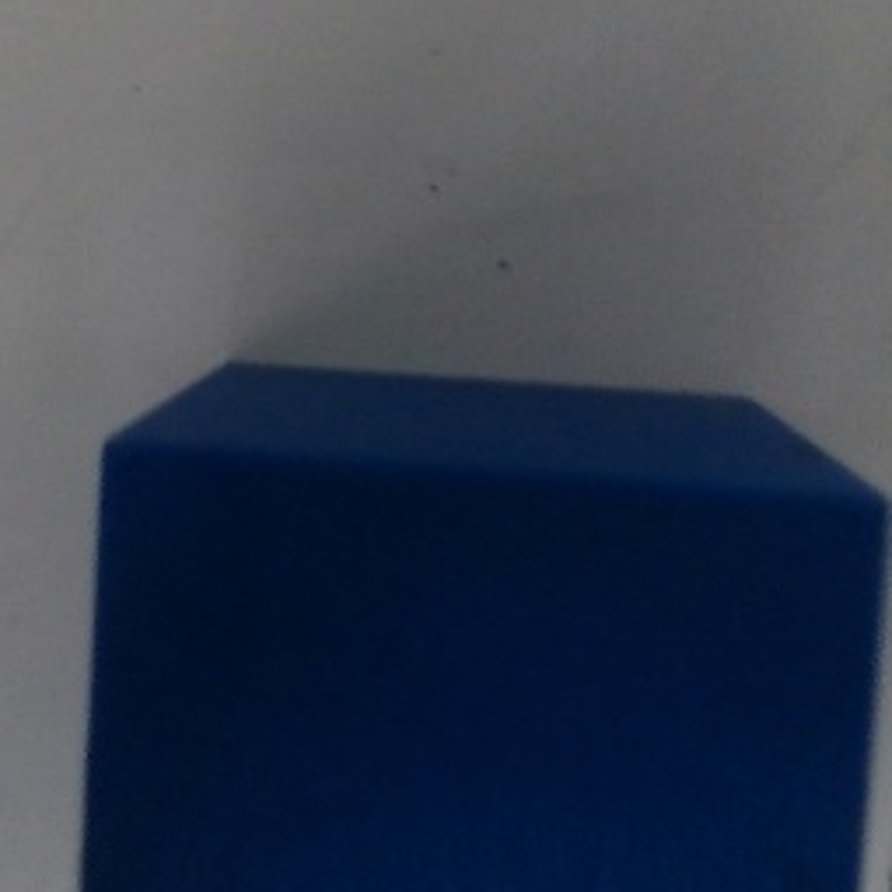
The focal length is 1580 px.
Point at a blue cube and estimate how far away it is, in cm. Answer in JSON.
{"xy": [484, 645], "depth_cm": 10.6}
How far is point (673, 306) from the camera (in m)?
0.152
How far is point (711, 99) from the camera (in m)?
0.150
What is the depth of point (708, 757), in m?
0.105
